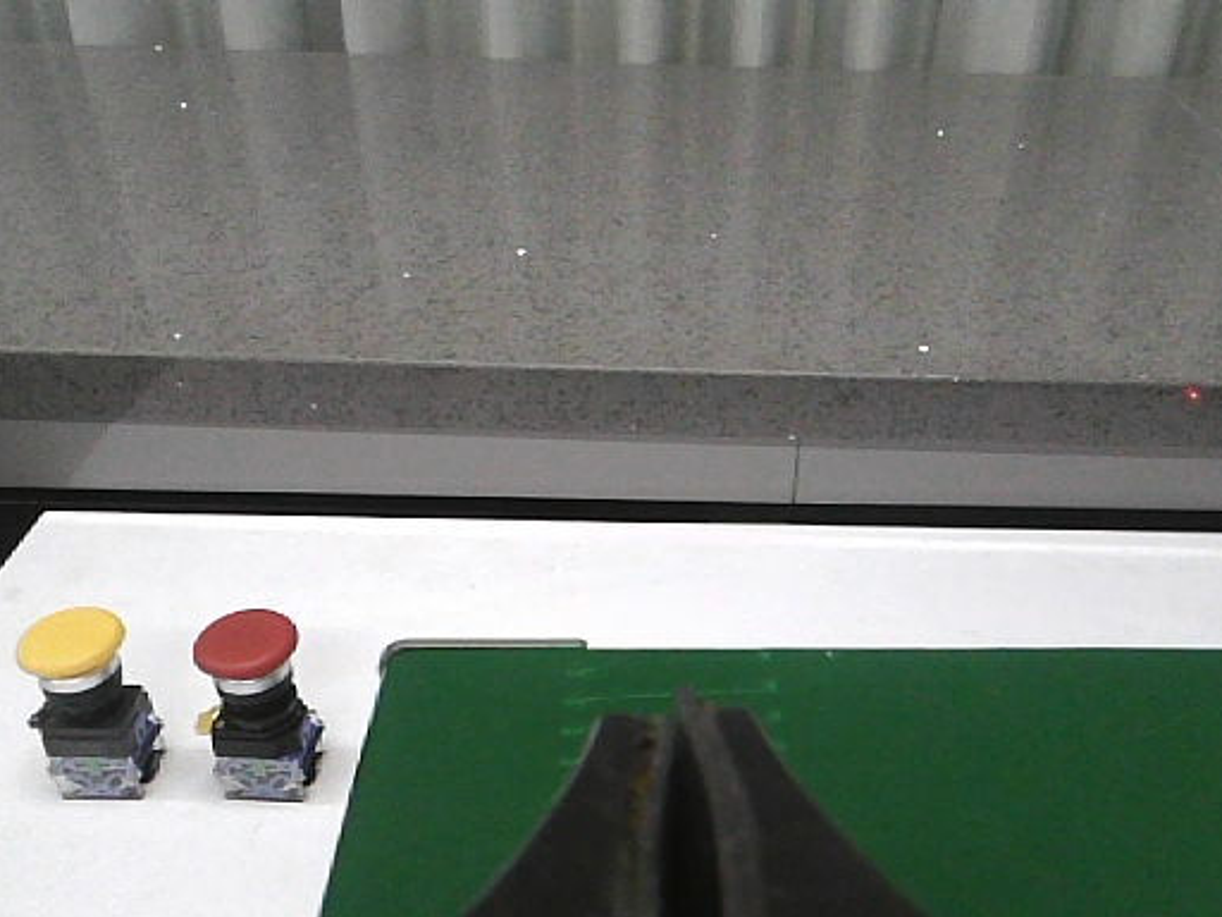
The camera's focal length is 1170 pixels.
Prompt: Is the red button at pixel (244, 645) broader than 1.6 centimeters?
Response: Yes

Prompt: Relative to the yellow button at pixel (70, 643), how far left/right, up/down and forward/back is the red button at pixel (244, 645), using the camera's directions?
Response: 6.5 centimeters to the right, 0.1 centimeters down, 0.2 centimeters forward

